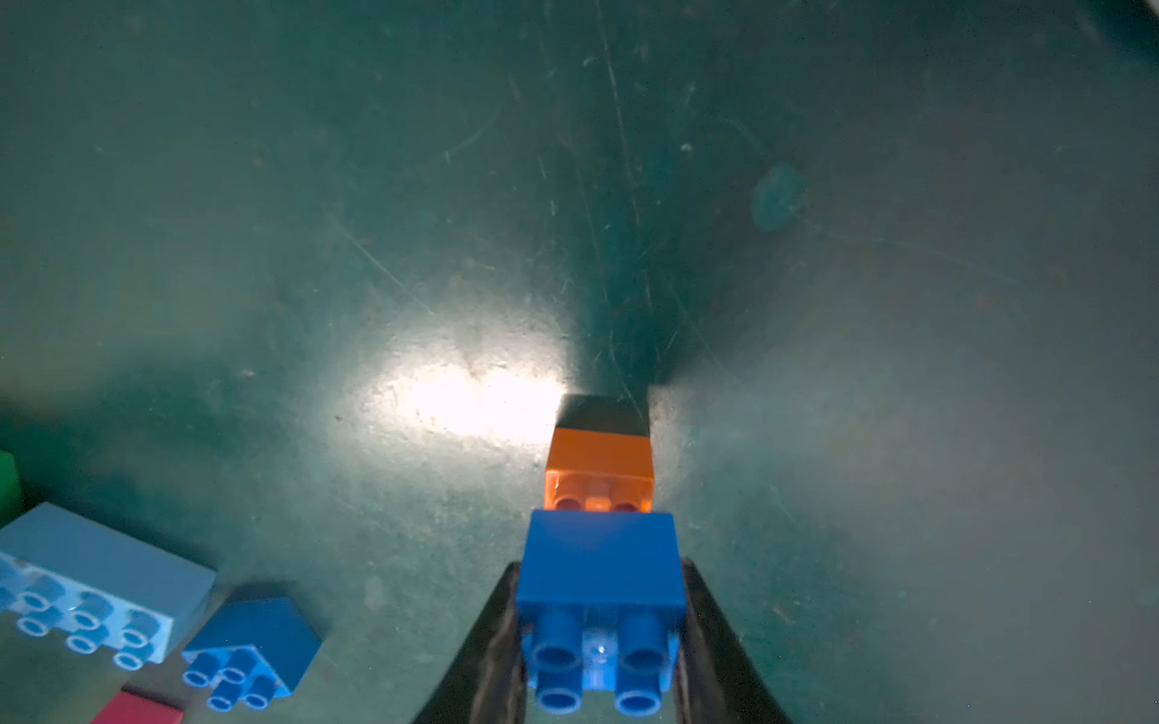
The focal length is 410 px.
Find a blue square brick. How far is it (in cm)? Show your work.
Position in the image: (601, 601)
Edges: (518, 610), (684, 615)
Size in pixels = √((684 - 518)² + (615 - 610)²) = 166 px
Real size ≈ 3.0 cm
Distance from the camera = focal length · real size / size in pixels = 410 · 3.0 / 166 = 7.4 cm
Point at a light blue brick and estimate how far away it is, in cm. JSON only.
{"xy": [106, 599], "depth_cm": 14.9}
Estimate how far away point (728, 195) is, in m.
0.106
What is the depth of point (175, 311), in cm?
12.7
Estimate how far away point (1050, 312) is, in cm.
11.3
